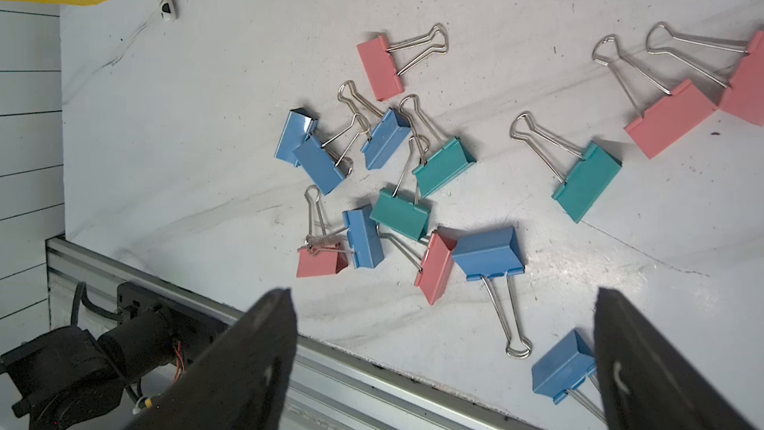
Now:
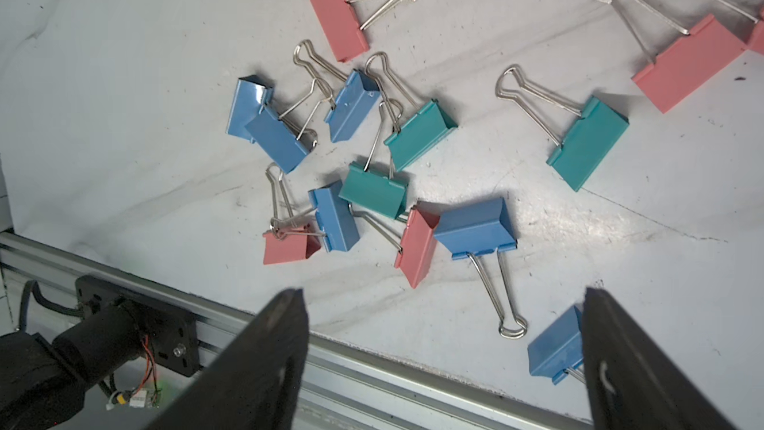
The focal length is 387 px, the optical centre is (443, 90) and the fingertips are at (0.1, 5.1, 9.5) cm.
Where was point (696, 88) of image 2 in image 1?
[677, 139]
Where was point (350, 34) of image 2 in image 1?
[389, 78]
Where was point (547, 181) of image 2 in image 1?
[552, 213]
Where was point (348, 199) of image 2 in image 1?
[377, 220]
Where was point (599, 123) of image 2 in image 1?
[597, 165]
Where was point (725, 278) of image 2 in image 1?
[708, 309]
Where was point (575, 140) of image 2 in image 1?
[577, 178]
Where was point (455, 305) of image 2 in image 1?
[466, 325]
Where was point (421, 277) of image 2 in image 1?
[438, 297]
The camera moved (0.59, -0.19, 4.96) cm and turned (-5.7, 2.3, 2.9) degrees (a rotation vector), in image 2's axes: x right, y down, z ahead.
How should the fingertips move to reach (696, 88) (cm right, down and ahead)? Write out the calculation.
Match in image 1: (677, 139)
Lens distortion: small
Corrected for the turn = (677, 139) rotated by (5.7, -2.3, -2.9) degrees = (656, 88)
Parallax in x = 656 − 696 = -40 px
Pixels from centre = 656 − 443 = 213 px
Depth = (focal length × move right − pixels from centre × move ahead) ÷ parallax = (387 × 0.59 − 213 × 4.96) ÷ (-40) = (228.33 − 1056.48) ÷ (-40) = -828.15 ÷ (-40) = 20.7 cm
Right of the camera = (x − centre x) × depth ÷ focal length = (696 − 443) × 20.7 ÷ 387 = 13.5 cm
Down from the camera = (y − centre y) × depth ÷ focal length = (88 − 90) × 20.7 ÷ 387 = -0.1 cm
Offset = (right, down, depth) − fingertips = (13.5, -0.1, 20.7) − (0.1, 5.1, 9.5) = (13.4, -5.2, 11.2) cm
Would closing now pinch that exact spot? no
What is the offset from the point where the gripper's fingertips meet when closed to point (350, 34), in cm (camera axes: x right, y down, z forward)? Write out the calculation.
Match in image 1: (389, 78)
Lens distortion: small
Corrected for the turn = (389, 78) rotated by (5.7, -2.3, -2.9) degrees = (371, 42)
Parallax in x = 371 − 350 = 21 px
Pixels from centre = 371 − 443 = -72 px
Depth = (focal length × move right − pixels from centre × move ahead) ÷ parallax = (387 × 0.59 − (-72) × 4.96) ÷ 21 = (228.33 − (-357.12)) ÷ 21 = 585.45 ÷ 21 = 27.9 cm
Right of the camera ≈ -6.7 cm
Down from the camera ≈ -3.8 cm
Offset = (right, down, depth) − fingertips = (-6.7, -3.8, 27.9) − (0.1, 5.1, 9.5) = (-6.8, -8.9, 18.4) cm
Would closing now pinch that exact spot? no
